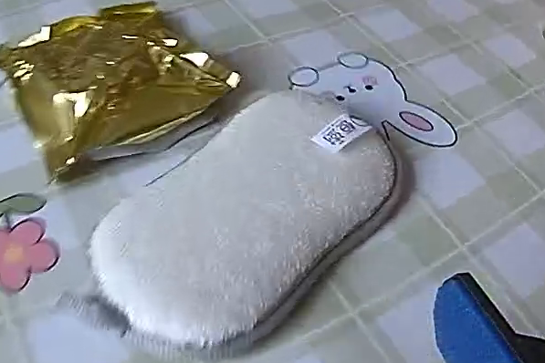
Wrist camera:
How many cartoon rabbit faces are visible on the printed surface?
One rabbit face.
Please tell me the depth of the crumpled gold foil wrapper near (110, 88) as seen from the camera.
29.1 cm.
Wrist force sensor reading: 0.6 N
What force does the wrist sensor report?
The wrist sensor reports a force of 0.6 N.
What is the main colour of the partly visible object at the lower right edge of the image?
The object at the lower right edge is mainly blue.
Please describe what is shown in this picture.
A fuzzy white pad with a small white tag lies beside a crumpled piece of gold foil on a green and white checked surface decorated with cartoon prints, and part of a blue object is visible at the lower right.
